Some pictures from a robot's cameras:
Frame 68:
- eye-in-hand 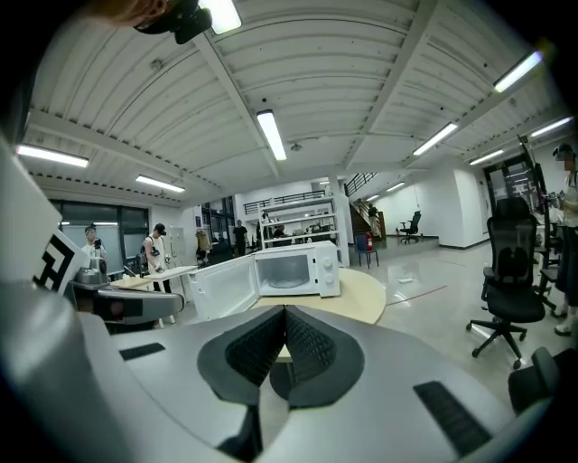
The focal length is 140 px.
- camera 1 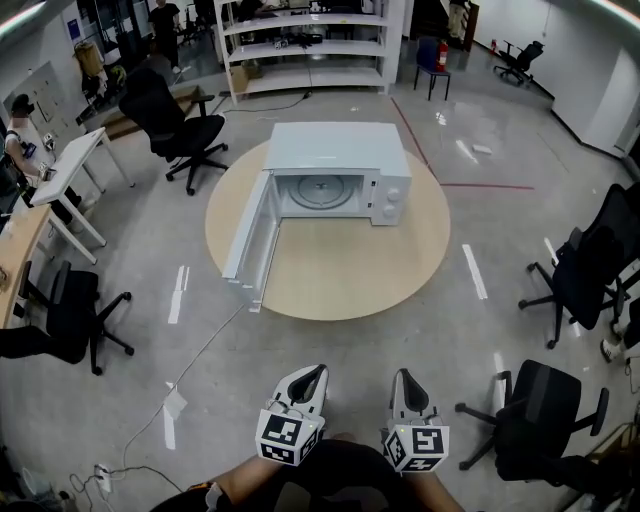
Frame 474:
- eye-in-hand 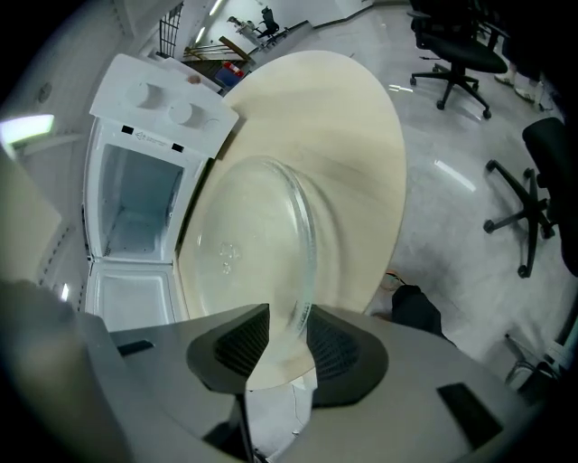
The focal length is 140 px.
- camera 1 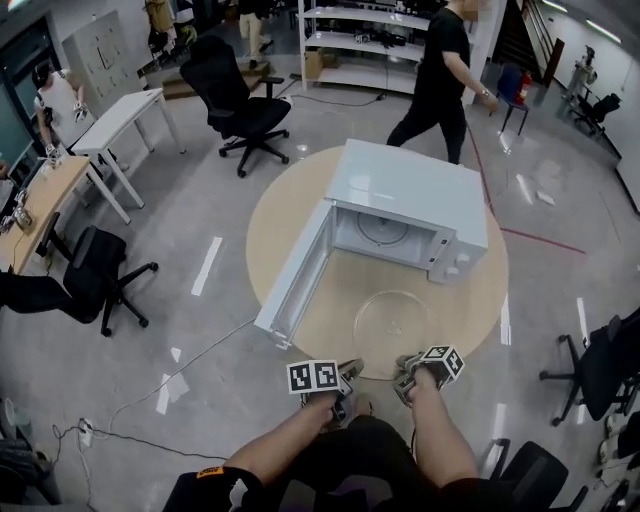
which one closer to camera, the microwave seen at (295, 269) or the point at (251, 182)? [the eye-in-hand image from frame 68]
The microwave seen at (295, 269).
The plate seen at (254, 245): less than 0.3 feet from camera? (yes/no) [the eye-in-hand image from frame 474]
No.
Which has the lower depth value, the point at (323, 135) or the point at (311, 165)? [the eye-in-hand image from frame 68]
The point at (323, 135).
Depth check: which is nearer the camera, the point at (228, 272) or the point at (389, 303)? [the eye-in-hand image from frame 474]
The point at (228, 272).
